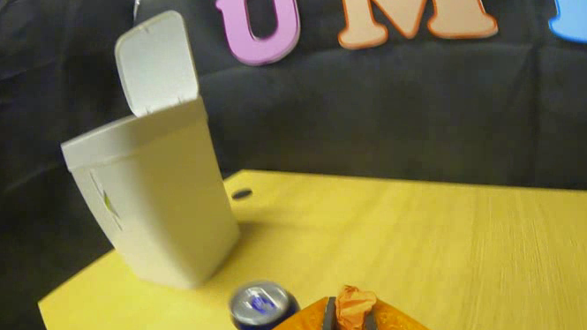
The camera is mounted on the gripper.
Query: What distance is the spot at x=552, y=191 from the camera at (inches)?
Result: Roughly 16.7 in
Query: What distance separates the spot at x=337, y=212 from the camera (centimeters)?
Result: Roughly 54.6 cm
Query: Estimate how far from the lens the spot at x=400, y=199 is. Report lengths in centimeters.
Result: Roughly 53.9 cm
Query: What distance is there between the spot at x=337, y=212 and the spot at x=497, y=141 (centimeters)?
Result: Roughly 39.4 cm
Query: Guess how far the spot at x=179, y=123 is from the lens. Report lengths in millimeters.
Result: Roughly 369 mm
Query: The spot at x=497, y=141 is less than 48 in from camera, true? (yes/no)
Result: Yes
